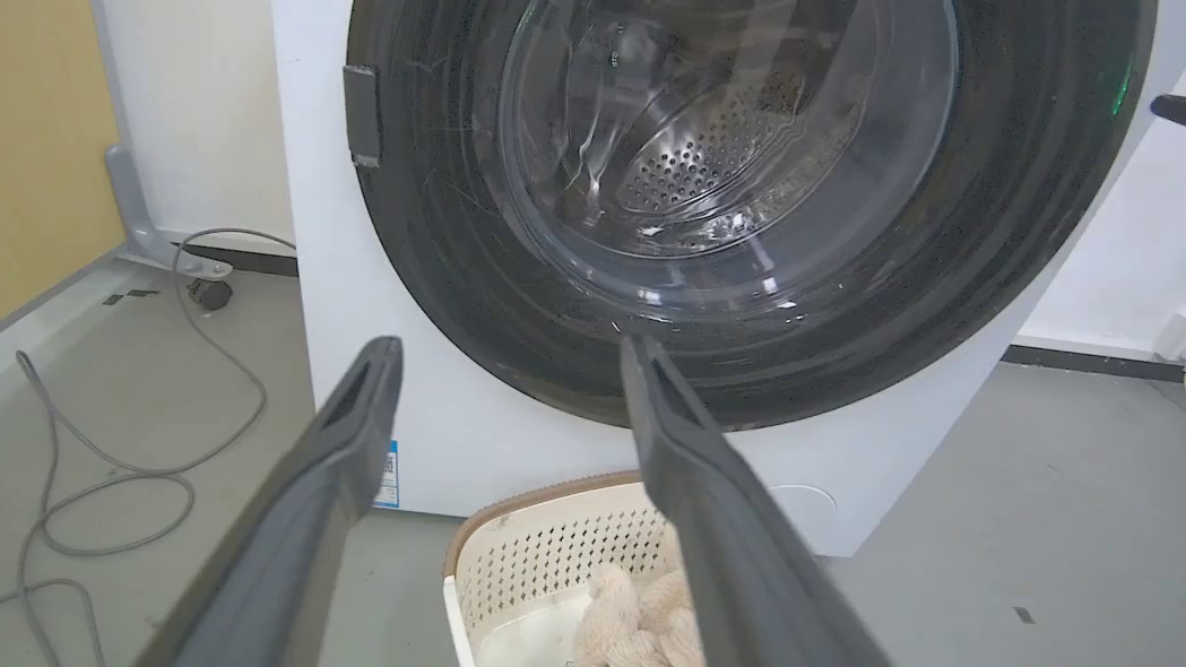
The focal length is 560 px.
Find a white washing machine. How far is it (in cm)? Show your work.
Pixel: (739, 140)
Endpoints: (299, 241), (1066, 241)
Size in pixels = 1066 - 299 = 767 px
Actual size ≈ 55.3 cm
Depth = focal length * actual size / size in pixels = 560 * 55.3 / 767 = 40.4 cm
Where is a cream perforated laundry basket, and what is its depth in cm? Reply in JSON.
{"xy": [534, 545], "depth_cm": 53.9}
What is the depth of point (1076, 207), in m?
0.342
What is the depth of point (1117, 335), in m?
1.038
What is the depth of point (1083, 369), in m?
1.077
